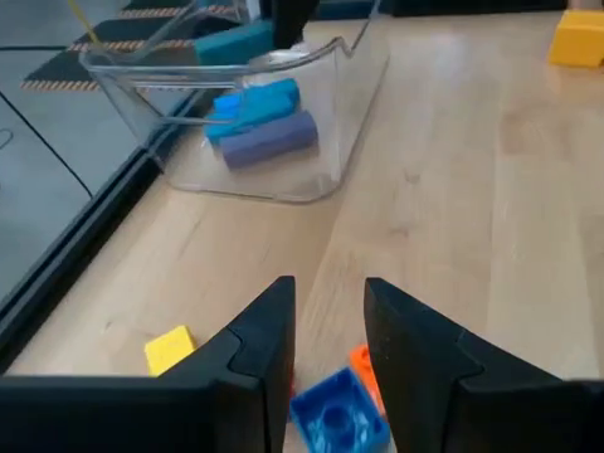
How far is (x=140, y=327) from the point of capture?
237 mm

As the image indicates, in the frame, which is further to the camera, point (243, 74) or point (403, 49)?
point (403, 49)

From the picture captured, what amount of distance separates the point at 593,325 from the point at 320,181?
7.08 inches

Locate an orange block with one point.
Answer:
(366, 369)

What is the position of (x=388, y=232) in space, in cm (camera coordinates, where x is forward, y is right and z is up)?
(25.6, 5.3, -0.4)

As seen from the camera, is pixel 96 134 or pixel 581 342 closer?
pixel 581 342

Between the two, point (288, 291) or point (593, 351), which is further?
point (593, 351)

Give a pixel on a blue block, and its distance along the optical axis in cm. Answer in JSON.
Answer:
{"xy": [330, 405], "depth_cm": 17.1}

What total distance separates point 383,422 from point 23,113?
290.6 cm

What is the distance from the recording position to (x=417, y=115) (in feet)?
1.093

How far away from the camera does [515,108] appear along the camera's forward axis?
1.040 ft

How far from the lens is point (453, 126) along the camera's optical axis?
31.6 cm

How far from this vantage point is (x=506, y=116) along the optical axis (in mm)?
313

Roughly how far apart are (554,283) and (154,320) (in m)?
0.223

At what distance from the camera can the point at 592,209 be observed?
0.242 meters

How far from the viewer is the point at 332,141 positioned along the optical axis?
0.288m

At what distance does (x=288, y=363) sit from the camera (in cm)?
8.8

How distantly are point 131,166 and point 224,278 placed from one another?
137mm

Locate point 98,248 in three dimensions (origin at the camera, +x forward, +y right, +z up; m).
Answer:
(0.285, -0.144, -0.016)
